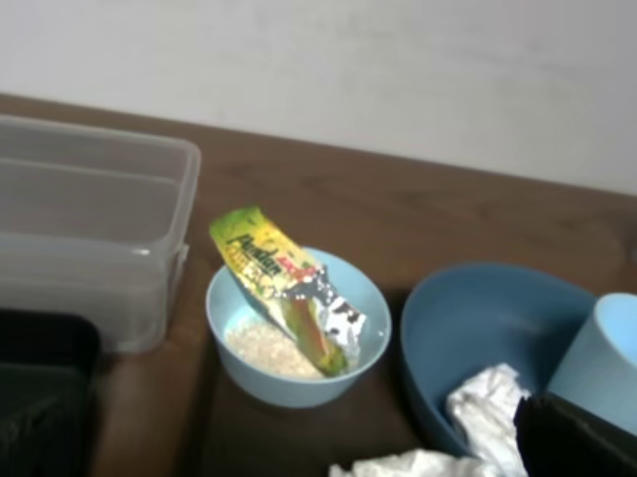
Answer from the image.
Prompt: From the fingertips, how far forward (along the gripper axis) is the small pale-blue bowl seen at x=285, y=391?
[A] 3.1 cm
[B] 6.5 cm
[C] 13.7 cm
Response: C

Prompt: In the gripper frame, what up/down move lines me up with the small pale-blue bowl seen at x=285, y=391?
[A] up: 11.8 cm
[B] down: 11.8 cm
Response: B

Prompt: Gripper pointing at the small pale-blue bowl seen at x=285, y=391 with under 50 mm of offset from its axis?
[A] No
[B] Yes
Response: A

